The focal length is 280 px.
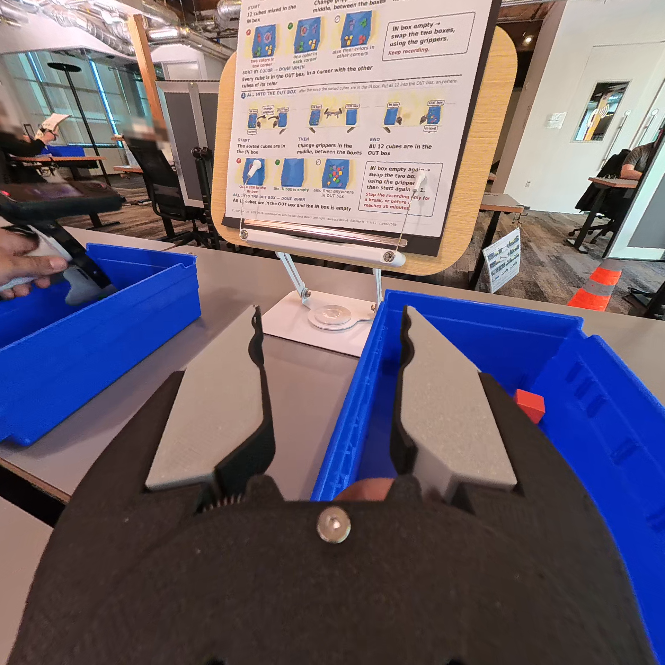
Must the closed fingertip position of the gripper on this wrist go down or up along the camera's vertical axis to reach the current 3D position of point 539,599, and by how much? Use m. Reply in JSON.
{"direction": "down", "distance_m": 0.054}

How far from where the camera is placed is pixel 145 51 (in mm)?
4607

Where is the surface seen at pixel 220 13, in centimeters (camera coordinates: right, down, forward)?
(-180.9, -513.2, 449.1)

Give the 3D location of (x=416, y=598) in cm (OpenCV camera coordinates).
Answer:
(1.3, 4.0, 4.1)

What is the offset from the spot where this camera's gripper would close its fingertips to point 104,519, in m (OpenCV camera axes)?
(-0.043, 0.050, -0.099)

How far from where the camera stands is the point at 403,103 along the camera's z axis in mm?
291

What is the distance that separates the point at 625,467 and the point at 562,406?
0.285ft

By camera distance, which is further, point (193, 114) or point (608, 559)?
point (193, 114)

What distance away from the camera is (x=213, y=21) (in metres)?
4.86

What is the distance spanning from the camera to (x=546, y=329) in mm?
311

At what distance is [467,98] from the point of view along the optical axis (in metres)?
0.27

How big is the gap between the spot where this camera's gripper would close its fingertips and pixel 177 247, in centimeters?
79.2

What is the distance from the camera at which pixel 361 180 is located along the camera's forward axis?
1.037 ft

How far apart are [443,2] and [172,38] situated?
7245 mm

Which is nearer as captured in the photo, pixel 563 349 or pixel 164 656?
pixel 164 656

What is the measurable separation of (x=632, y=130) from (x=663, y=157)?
6850 millimetres

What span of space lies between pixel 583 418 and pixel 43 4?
788.6 cm

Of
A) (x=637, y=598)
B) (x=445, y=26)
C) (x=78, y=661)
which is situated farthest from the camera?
(x=445, y=26)

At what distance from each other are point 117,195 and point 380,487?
0.47 meters

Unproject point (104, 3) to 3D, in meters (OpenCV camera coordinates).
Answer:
(-3.232, -4.672, 3.959)

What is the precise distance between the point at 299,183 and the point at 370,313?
235 mm

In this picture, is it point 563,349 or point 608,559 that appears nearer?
point 608,559

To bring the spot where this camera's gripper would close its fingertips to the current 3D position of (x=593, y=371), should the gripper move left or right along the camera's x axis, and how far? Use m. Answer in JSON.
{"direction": "right", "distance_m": 0.241}

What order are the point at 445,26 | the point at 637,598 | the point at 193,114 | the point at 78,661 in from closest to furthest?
the point at 78,661
the point at 637,598
the point at 445,26
the point at 193,114

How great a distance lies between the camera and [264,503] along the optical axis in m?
0.05

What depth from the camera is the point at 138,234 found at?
137.18 inches

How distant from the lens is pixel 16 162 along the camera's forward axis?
123.14 inches
